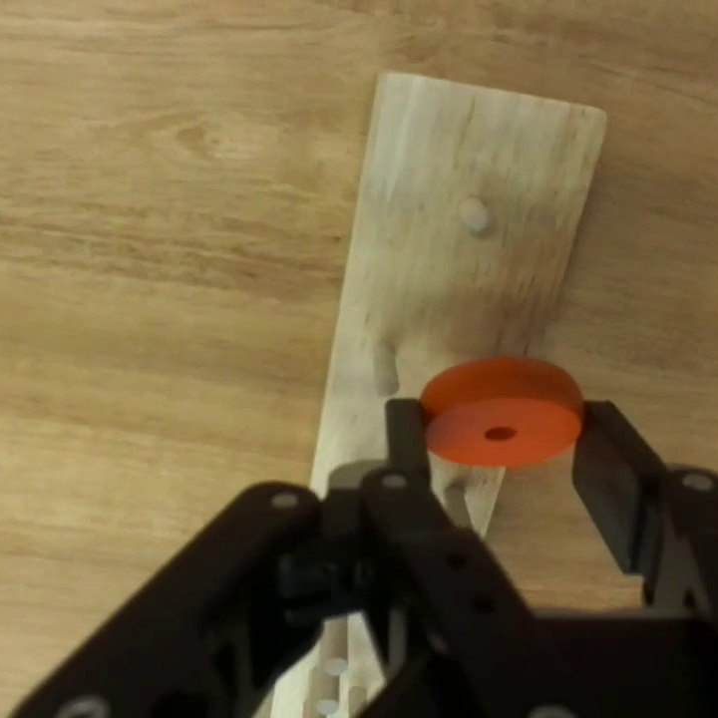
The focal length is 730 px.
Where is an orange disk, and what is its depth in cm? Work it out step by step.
Location: (503, 405)
Edge pixels: (424, 411), (582, 411)
Apparent span = 582 - 424 = 158 px
Real span ≈ 3.4 cm
Distance from the camera = focal length · real span / apparent span = 730 · 3.4 / 158 = 15.7 cm
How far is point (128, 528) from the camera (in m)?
0.221
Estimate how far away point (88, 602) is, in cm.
23.2
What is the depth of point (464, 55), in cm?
17.1
